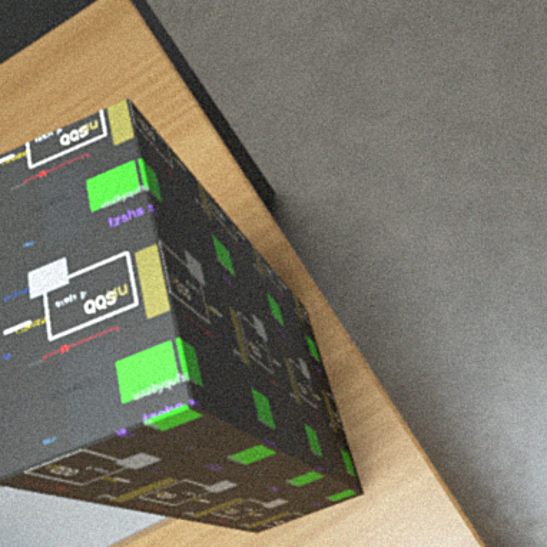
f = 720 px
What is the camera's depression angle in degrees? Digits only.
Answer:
60
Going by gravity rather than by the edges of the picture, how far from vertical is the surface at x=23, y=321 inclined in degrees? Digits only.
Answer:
90
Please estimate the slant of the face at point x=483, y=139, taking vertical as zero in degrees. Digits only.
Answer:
90
